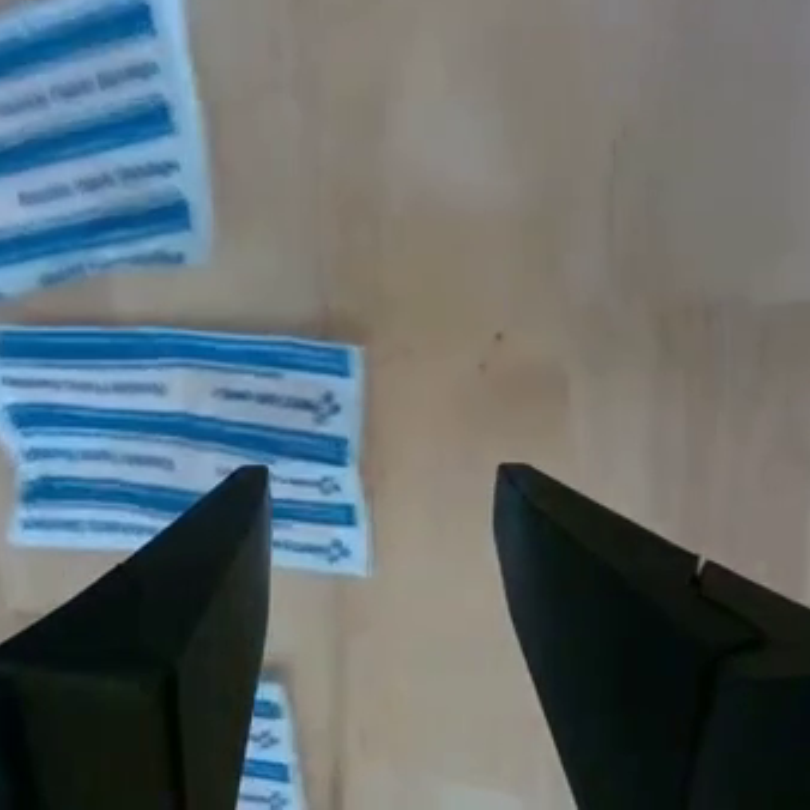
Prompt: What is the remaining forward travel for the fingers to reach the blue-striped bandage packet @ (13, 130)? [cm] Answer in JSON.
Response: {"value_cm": 6.8}

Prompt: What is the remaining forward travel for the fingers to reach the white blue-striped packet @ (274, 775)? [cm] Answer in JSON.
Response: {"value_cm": 5.0}

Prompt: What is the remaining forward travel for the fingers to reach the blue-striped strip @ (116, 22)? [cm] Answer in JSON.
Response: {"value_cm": 6.2}

